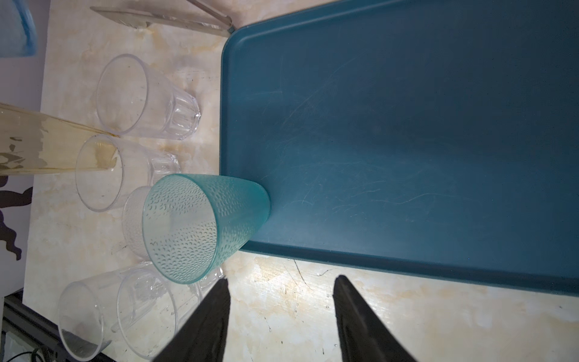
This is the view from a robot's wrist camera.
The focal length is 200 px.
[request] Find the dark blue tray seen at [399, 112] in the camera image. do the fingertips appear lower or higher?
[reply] Lower.
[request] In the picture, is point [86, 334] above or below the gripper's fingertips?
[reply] Below.
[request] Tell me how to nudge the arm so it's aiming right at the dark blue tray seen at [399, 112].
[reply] Right 121 millimetres, up 47 millimetres.
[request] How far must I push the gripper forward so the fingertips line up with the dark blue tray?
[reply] 157 millimetres.
